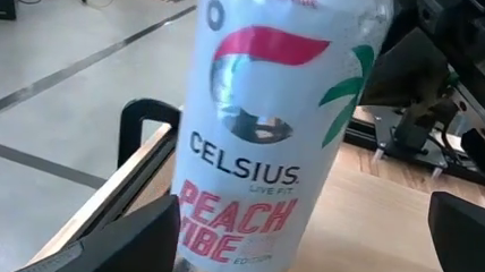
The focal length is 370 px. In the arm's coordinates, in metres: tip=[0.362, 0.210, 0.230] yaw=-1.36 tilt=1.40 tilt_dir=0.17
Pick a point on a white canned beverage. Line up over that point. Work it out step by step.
White canned beverage: at (296, 14)
Going straight down, the gripper lands: below the picture
Error right in the picture ≈ -0.015 m
Error up in the picture ≈ 0.001 m
Picture right, in the arm's axes = (cos(yaw), sin(yaw)) = (cos(-1.36), sin(-1.36)) = (0.209, -0.978)
Picture up, in the arm's axes = (-sin(yaw), cos(yaw)) = (0.978, 0.209)
Move = error right × picture right + error up × picture up = -0.015 × (0.209, -0.978) + 0.001 × (0.978, 0.209) = (-0.002, 0.015) m
Goal = tip + move = (0.362, 0.210) + (-0.002, 0.015) = (0.360, 0.225) m
Distance to move = √((-0.002)² + 0.015²) = 0.015 m
Lined up already (within 0.02 m)? 0.015 < 0.02, so yes
